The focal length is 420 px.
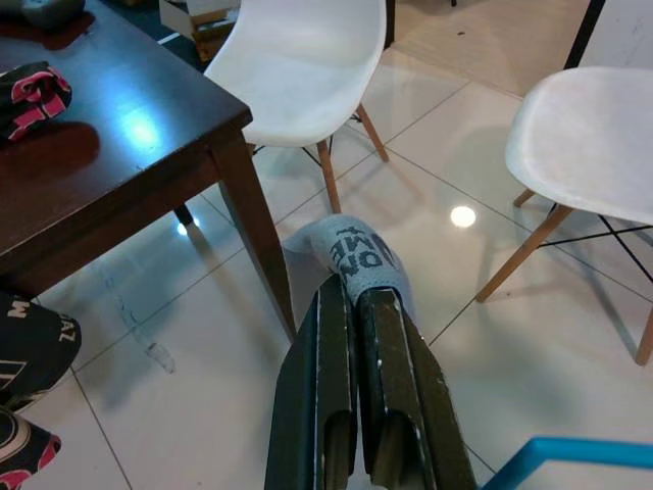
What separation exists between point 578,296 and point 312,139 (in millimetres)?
725

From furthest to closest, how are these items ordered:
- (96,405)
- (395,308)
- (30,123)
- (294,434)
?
(96,405), (30,123), (395,308), (294,434)

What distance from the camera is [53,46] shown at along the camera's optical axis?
571mm

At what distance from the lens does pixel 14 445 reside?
413 millimetres

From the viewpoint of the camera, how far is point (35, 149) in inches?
16.78

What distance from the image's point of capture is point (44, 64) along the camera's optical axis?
0.414 metres

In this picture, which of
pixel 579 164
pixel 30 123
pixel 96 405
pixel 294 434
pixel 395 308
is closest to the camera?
pixel 294 434

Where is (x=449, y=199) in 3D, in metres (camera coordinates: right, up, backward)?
(0.334, 0.128, -1.193)

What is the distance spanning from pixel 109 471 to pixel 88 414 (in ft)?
0.481

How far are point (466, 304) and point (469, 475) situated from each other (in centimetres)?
99.8

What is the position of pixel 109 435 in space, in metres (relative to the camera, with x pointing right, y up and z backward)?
(-0.495, -0.423, -0.915)

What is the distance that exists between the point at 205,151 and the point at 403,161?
953 millimetres

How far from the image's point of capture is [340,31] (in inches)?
38.08

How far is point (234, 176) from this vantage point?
1.541 ft

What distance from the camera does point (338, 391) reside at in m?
0.069

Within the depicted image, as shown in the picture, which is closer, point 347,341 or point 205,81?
point 347,341

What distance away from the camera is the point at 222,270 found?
114.9cm

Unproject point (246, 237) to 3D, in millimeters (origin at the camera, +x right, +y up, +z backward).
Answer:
(-116, 10, -561)

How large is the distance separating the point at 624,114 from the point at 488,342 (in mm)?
543

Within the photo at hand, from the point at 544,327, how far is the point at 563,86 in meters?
0.526

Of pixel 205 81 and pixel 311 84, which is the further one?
pixel 311 84

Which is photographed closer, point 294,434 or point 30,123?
point 294,434

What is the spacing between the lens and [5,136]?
1.412 ft
